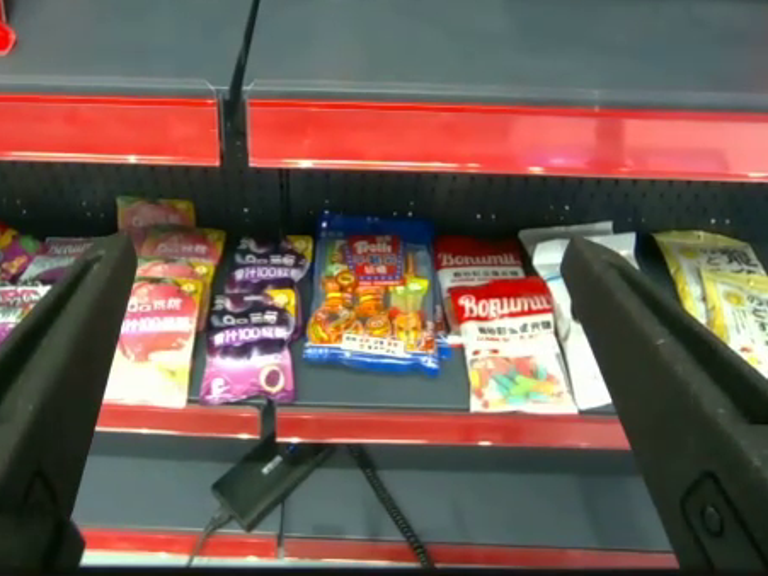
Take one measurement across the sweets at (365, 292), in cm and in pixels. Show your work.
Real span ≈ 15.8 cm
Edge pixels: (314, 289), (438, 298)
Apparent span = √((438 − 314)² + (298 − 289)²) = 124 px
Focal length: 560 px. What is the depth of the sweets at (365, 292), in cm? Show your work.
Depth = focal length × real span ÷ apparent span = 560 × 15.8 ÷ 124 = 71.4 cm
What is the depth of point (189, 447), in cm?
100.4
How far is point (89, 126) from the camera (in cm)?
35.4
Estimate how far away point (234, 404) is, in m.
0.645
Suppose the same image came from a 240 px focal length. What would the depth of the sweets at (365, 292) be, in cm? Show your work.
Depth = focal length × real span ÷ apparent span = 240 × 15.8 ÷ 124 = 30.6 cm
